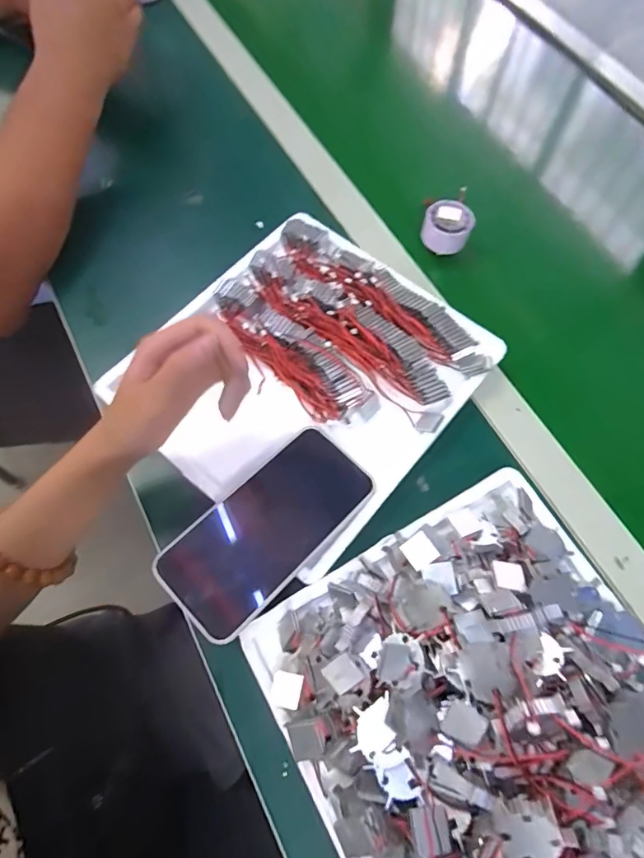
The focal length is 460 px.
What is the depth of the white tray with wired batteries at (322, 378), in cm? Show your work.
Edges: (395, 271), (208, 500)
Physical span ≈ 26.0 cm
Apparent span = √((395 − 208)² + (500 − 271)²) = 296 px
Distance from the camera = focal length × physical span / apparent span = 460 × 26.0 / 296 = 40.4 cm
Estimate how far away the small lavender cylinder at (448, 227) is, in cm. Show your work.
Edges: (447, 199), (447, 256)
Physical span ≈ 5.9 cm
Apparent span = 256 − 199 = 57 px
Distance from the camera = focal length × physical span / apparent span = 460 × 5.9 / 57 = 47.6 cm
